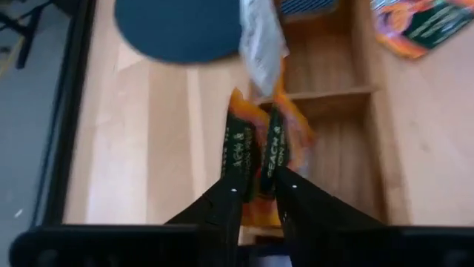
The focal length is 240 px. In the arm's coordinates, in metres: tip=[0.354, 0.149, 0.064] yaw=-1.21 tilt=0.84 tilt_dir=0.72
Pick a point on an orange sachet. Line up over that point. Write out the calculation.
Orange sachet: pixel (258, 149)
Spot straight below the gripper: (261, 177)
Error right in the picture ≈ -0.001 m
Error up in the picture ≈ 0.014 m
Picture right, in the arm's axes = (cos(yaw), sin(yaw)) = (cos(-1.21), sin(-1.21)) = (0.353, -0.936)
Picture up, in the arm's axes = (-sin(yaw), cos(yaw)) = (0.936, 0.353)
Move = error right × picture right + error up × picture up = -0.001 × (0.353, -0.936) + 0.014 × (0.936, 0.353) = (0.013, 0.006) m
Target = tip + move = (0.354, 0.149) + (0.013, 0.006) = (0.367, 0.155) m
Length of the move = √(0.013² + 0.006²) = 0.014 m
Lined up already (within 0.02 m)? 0.014 < 0.02, so yes
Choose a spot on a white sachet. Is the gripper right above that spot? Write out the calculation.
White sachet: pixel (261, 41)
Spot straight below the gripper: (261, 177)
Error right in the picture ≈ 0.003 m
Error up in the picture ≈ 0.084 m
Picture right, in the arm's axes = (cos(yaw), sin(yaw)) = (cos(-1.21), sin(-1.21)) = (0.353, -0.936)
Picture up, in the arm's axes = (-sin(yaw), cos(yaw)) = (0.936, 0.353)
Move = error right × picture right + error up × picture up = 0.003 × (0.353, -0.936) + 0.084 × (0.936, 0.353) = (0.080, 0.027) m
Target = tip + move = (0.354, 0.149) + (0.080, 0.027) = (0.434, 0.176) m
Length of the move = √(0.080² + 0.027²) = 0.084 m
Lined up (within 0.02 m)? 0.084 ≥ 0.02, so no
